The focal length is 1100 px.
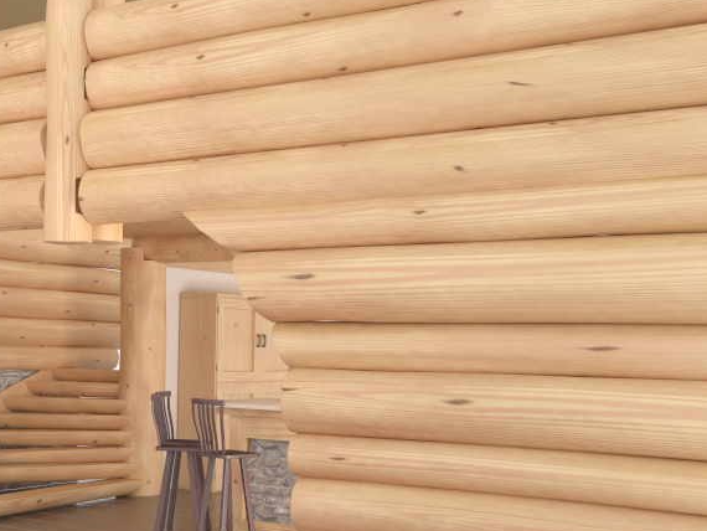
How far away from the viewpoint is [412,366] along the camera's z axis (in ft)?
23.9

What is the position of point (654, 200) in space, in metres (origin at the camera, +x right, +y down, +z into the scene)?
(1.70, -0.36, 6.49)

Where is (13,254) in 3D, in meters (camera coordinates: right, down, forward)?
(-4.00, -0.14, 12.68)

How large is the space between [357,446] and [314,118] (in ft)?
7.44

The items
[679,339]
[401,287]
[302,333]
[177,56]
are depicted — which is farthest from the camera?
[177,56]

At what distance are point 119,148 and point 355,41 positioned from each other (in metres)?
2.18

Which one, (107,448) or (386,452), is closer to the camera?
(386,452)

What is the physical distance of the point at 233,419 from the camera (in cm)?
987

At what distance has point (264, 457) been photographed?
31.9 feet

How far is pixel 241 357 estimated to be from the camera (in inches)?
537

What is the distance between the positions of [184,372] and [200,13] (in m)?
6.06

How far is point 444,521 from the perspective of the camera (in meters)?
6.89

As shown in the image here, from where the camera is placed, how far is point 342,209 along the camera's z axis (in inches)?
297

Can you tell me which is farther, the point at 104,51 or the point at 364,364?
the point at 104,51

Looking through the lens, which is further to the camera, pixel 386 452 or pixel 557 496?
pixel 386 452

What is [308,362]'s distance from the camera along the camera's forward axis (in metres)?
7.69

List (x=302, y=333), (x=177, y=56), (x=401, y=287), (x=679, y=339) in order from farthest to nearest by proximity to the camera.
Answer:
1. (x=177, y=56)
2. (x=302, y=333)
3. (x=401, y=287)
4. (x=679, y=339)

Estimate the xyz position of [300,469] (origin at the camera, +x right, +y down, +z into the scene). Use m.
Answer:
(-0.36, 1.41, 7.54)

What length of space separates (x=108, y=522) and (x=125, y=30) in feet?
15.7

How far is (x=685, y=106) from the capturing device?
661cm

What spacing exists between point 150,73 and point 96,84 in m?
0.58

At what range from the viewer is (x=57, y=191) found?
8.78 metres

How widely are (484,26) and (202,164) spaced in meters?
2.32
